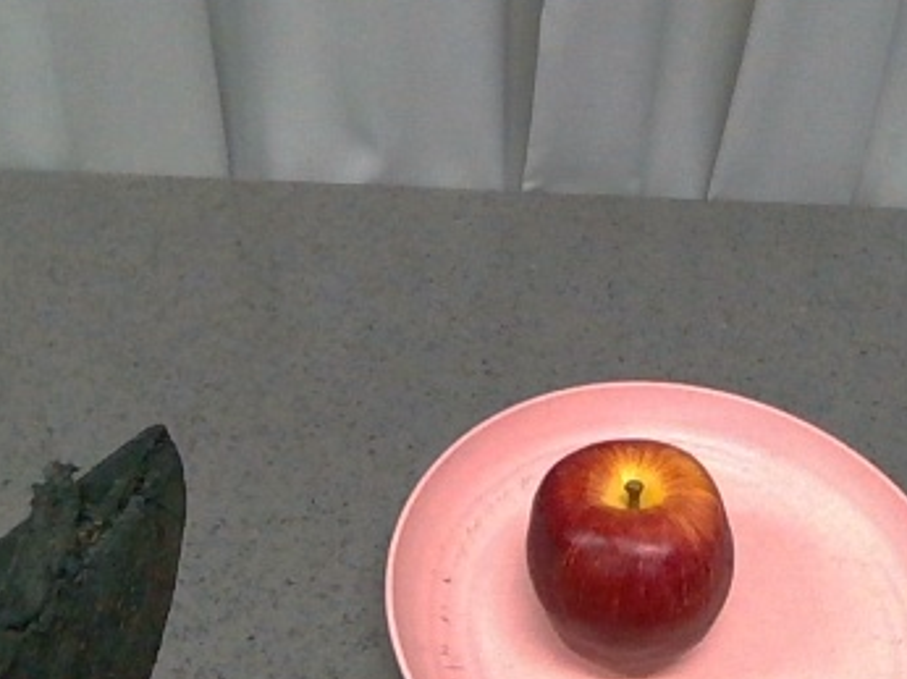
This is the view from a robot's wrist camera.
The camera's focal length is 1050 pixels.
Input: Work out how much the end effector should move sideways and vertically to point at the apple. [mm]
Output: 30 millimetres to the right, 197 millimetres down.
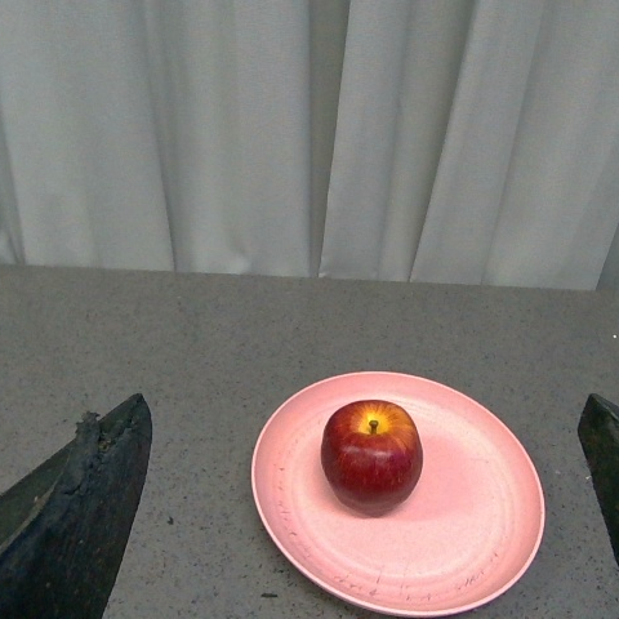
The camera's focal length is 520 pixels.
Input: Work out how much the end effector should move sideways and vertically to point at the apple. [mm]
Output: 32 millimetres to the right, 196 millimetres down.
